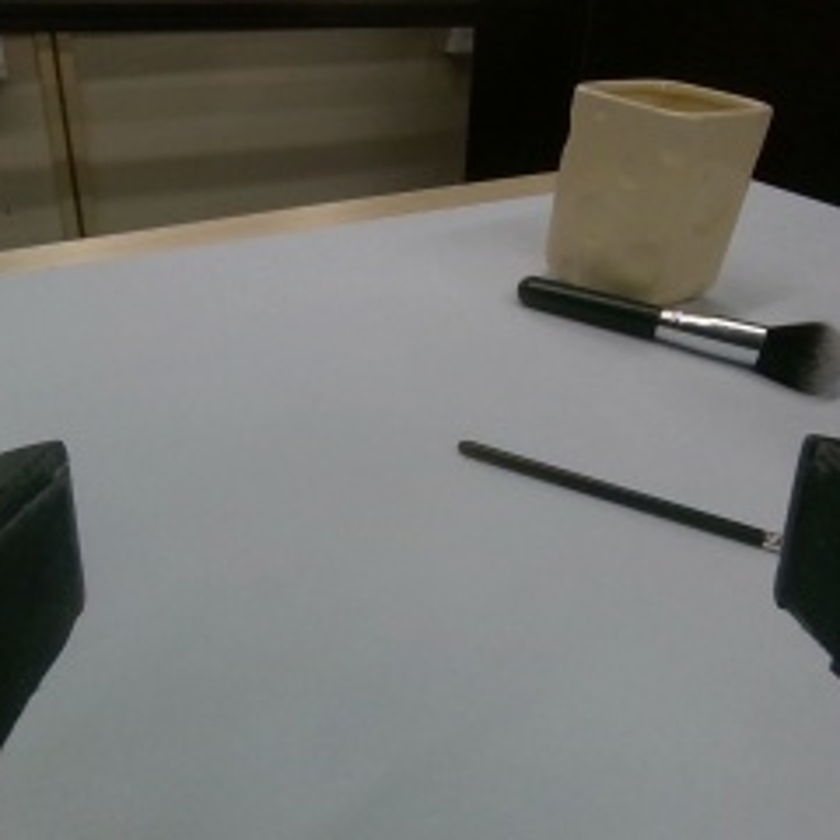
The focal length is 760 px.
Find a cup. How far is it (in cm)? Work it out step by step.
Position in the image: (666, 141)
Endpoints: (562, 169), (739, 209)
Size in the image = √((739 − 562)² + (209 − 169)²) = 181 px
Physical size ≈ 9.6 cm
Distance = focal length × physical size / size in the image = 760 × 9.6 / 181 = 40.3 cm
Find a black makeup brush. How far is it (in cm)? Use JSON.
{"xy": [792, 355], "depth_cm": 36.1}
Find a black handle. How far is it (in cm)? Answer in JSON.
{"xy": [614, 313], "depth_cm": 40.2}
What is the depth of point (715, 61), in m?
1.009
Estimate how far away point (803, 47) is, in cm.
90.5
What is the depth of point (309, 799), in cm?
18.4
